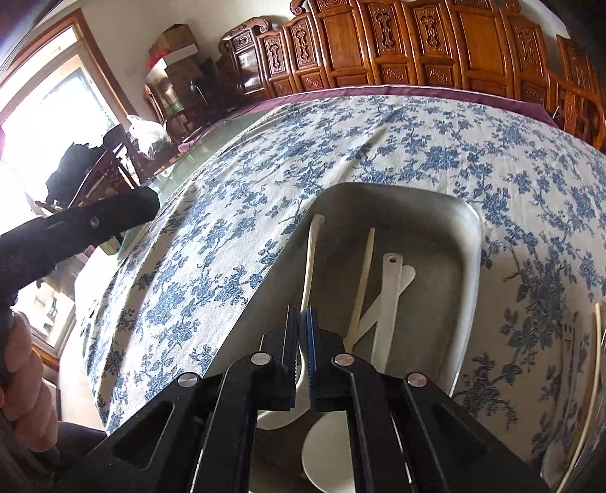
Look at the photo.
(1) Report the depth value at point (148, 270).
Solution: 0.296 meters
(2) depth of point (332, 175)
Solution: 0.281 meters
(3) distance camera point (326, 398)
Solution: 0.066 meters
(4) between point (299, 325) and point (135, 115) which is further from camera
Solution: point (135, 115)
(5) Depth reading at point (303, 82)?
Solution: 1.093 meters
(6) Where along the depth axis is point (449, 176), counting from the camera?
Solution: 0.217 meters
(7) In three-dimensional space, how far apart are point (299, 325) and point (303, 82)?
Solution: 1.437 meters
